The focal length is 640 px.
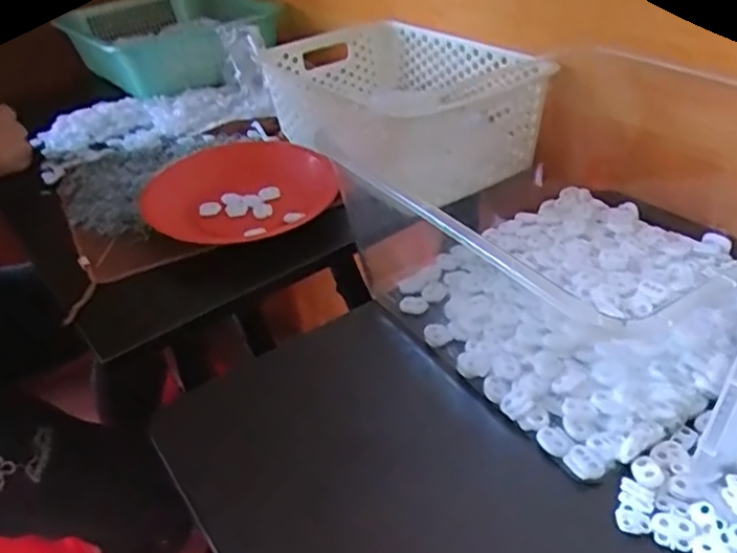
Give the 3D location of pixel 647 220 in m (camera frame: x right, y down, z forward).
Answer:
(0.252, -0.051, 0.579)

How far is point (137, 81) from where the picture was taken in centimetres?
108.5

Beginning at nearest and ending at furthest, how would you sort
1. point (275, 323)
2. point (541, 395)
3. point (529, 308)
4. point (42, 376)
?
point (541, 395)
point (529, 308)
point (275, 323)
point (42, 376)

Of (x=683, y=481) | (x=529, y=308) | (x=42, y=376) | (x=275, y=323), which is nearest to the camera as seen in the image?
(x=683, y=481)

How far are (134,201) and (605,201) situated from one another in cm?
52.2

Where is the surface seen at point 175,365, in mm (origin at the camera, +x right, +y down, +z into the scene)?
(-170, 78, 565)

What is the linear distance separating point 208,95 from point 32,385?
571 mm

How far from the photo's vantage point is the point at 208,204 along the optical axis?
681mm

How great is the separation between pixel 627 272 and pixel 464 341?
141 millimetres

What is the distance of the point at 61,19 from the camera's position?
1161mm

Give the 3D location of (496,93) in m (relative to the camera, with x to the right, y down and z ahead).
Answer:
(0.147, -0.210, 0.737)

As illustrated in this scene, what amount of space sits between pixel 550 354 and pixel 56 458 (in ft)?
1.922

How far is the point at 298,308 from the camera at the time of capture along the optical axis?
24.94 inches

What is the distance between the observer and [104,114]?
3.286 feet

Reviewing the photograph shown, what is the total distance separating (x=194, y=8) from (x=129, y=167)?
669 millimetres

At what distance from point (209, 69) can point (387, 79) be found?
0.371 meters

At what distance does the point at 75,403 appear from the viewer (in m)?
1.172

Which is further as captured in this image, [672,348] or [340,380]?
[340,380]

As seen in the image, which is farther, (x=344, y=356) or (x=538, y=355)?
(x=344, y=356)

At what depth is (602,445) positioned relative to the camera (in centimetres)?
40.2

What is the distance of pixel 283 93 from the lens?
0.830 metres

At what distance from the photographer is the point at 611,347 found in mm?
448

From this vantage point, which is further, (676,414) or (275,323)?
(275,323)
